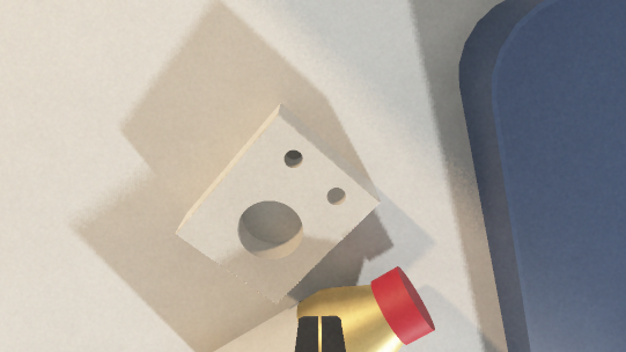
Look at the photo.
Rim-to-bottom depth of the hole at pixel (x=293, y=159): 1.1 cm
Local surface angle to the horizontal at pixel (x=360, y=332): 39°
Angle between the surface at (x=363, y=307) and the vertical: 26°
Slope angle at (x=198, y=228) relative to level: 0°
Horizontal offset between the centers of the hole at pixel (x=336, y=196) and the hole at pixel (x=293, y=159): 2.2 cm
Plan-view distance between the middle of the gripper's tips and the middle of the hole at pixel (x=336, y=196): 1.1 cm
